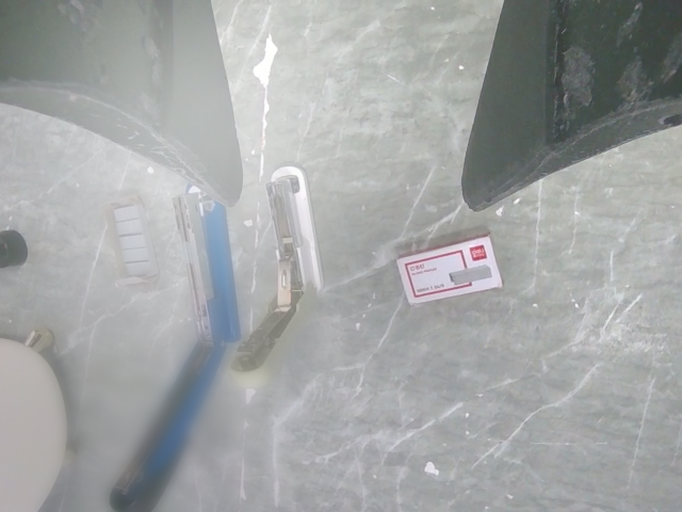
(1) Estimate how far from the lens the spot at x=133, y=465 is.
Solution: It's about 13.0 inches away.
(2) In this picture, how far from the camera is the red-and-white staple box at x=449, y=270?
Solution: Close to 13.0 inches.
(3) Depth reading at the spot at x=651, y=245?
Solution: 11.7 inches or so.
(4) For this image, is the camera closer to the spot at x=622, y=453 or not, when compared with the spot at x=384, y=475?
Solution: Yes
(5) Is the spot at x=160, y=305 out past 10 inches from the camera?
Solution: Yes
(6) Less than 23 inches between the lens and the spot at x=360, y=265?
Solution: Yes
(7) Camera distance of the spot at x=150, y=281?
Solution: Looks like 17.5 inches.
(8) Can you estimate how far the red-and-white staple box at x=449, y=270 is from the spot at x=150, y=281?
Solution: Straight line: 11.3 inches.
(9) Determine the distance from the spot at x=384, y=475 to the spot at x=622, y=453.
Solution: My estimate is 7.4 inches.
